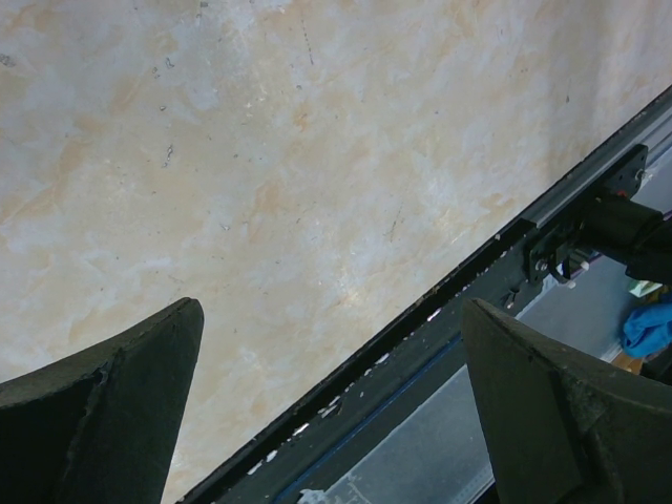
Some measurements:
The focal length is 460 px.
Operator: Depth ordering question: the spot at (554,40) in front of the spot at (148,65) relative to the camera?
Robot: No.
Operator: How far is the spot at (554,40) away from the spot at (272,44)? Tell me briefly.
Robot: I get 23.8 cm.
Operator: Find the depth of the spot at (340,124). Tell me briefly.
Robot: About 26.0 cm from the camera.
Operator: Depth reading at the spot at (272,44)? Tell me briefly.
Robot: Close to 21.4 cm.
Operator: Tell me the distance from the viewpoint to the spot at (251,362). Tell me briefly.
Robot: 31.2 cm, roughly.
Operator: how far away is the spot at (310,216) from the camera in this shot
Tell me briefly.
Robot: Maybe 28.0 cm.
